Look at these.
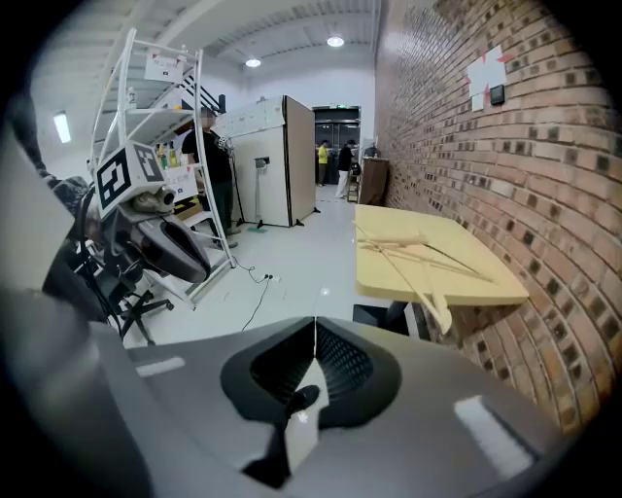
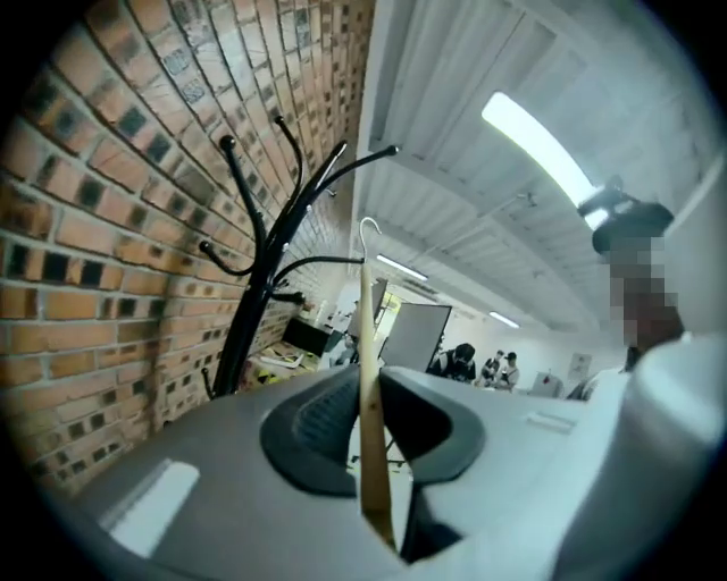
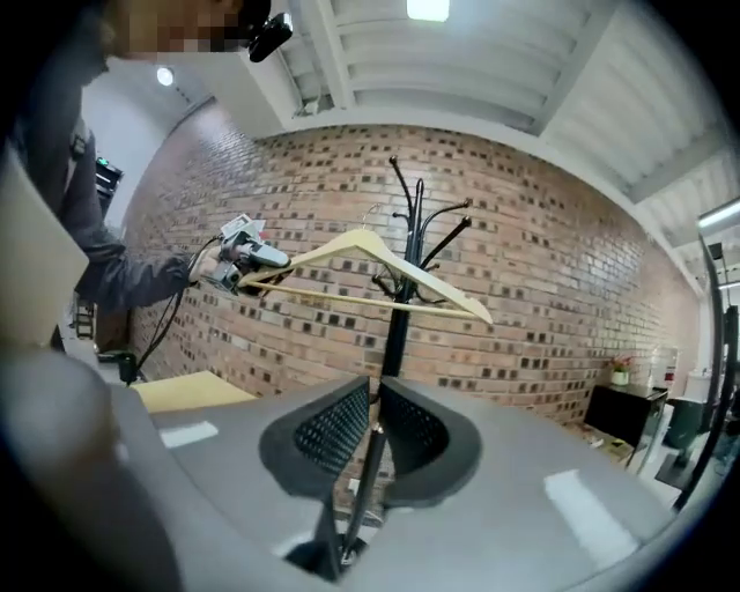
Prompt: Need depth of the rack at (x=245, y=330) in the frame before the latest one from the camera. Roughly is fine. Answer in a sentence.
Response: Along the camera's viewing axis, the rack at (x=245, y=330) in the frame before the latest one is 1 foot out.

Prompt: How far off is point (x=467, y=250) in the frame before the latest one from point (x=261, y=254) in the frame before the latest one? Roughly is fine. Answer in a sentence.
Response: As the crow flies, point (x=261, y=254) in the frame before the latest one to point (x=467, y=250) in the frame before the latest one is 10 feet.

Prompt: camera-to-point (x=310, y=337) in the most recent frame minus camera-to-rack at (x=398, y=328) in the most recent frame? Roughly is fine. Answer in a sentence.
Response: Relative to the rack at (x=398, y=328) in the most recent frame, point (x=310, y=337) in the most recent frame is further back by 1 foot.

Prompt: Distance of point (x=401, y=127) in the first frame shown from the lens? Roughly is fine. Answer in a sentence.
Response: Looking through the camera, point (x=401, y=127) in the first frame shown is about 5 feet away.

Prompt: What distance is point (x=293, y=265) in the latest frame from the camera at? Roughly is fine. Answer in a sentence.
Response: The picture puts point (x=293, y=265) in the latest frame at a depth of 1 foot.

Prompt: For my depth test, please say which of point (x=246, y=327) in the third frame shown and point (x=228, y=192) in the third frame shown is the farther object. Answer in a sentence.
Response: From the camera's viewpoint, the farther of point (x=246, y=327) in the third frame shown and point (x=228, y=192) in the third frame shown is point (x=228, y=192) in the third frame shown.

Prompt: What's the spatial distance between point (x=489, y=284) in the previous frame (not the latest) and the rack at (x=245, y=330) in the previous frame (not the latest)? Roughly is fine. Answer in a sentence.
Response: Measured point to point, point (x=489, y=284) in the previous frame (not the latest) and the rack at (x=245, y=330) in the previous frame (not the latest) are 13 feet apart.

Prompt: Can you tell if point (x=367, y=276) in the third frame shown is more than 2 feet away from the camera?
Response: Yes.

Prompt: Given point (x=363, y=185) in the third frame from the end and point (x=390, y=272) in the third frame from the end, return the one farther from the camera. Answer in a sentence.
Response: Of point (x=363, y=185) in the third frame from the end and point (x=390, y=272) in the third frame from the end, the one with the larger depth is point (x=363, y=185) in the third frame from the end.

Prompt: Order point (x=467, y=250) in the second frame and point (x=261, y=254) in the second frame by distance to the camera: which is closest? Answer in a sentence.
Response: When point (x=467, y=250) in the second frame and point (x=261, y=254) in the second frame are compared by distance to the camera, the closer is point (x=261, y=254) in the second frame.

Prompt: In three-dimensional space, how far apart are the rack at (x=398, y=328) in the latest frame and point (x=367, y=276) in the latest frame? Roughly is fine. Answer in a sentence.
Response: The distance separating the rack at (x=398, y=328) in the latest frame and point (x=367, y=276) in the latest frame is roughly 1 foot.

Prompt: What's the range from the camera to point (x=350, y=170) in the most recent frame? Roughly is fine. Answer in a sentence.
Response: Point (x=350, y=170) in the most recent frame has a depth from the camera of 3 feet.

